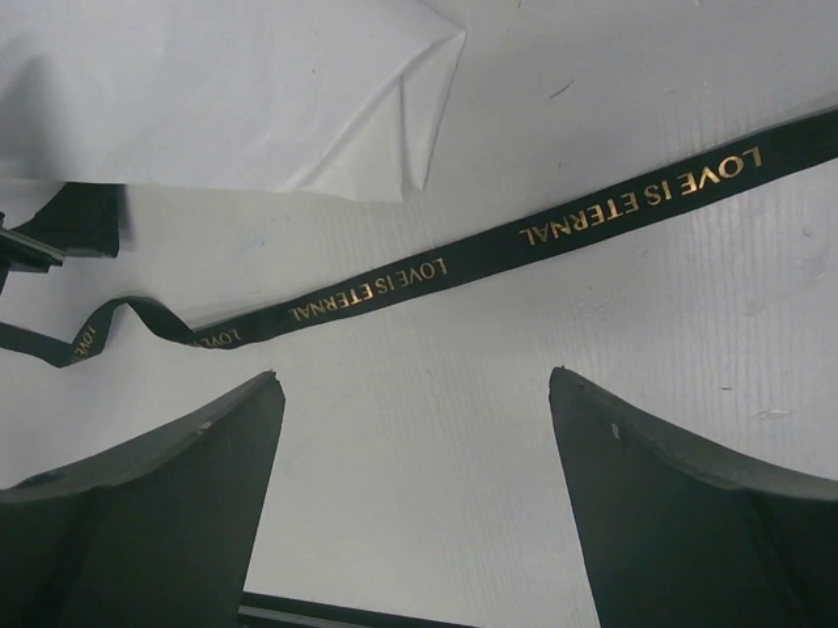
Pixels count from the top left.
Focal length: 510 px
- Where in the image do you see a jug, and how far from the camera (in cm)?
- I don't see the jug anywhere in the frame.
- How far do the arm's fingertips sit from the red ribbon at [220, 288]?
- No red ribbon in view, so I can't say.
- my fingertips and the white paper at [223, 92]: how far apart?
- 26.1 centimeters
